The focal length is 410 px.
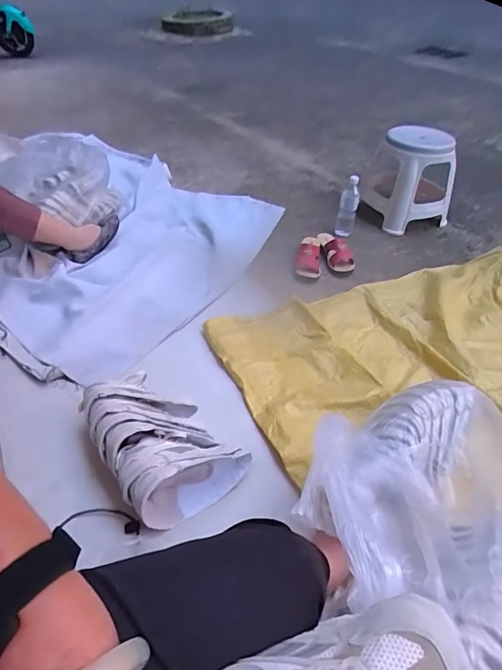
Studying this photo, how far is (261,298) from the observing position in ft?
4.19

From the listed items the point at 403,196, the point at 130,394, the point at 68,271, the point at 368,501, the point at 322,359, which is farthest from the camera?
the point at 403,196

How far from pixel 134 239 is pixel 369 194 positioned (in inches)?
38.52

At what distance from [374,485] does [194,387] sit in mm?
514

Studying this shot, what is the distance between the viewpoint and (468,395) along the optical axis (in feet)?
2.69

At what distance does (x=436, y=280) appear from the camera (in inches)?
52.42

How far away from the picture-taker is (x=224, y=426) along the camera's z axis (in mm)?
932

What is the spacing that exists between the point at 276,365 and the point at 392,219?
901 millimetres

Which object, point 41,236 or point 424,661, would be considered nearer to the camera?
point 424,661

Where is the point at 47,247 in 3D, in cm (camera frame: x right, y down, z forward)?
(-66.2, -28.4, 135.0)

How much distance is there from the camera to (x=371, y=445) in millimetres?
703

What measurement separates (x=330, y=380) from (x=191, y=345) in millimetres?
373

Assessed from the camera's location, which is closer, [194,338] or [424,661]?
[424,661]

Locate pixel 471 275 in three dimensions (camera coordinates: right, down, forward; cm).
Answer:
(72.0, -19.5, 135.4)

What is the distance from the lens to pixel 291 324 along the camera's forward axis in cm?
114.9

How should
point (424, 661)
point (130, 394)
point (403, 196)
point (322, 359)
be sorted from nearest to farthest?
point (424, 661), point (130, 394), point (322, 359), point (403, 196)

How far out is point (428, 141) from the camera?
1.50 metres

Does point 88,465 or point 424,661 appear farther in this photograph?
point 88,465

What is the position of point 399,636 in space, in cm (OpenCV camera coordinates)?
(11.4, 23.1, 31.9)

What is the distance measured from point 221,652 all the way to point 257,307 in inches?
39.13

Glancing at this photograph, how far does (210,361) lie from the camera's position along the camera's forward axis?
3.569 feet

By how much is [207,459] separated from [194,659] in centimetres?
41.6

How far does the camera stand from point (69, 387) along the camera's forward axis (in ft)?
3.29
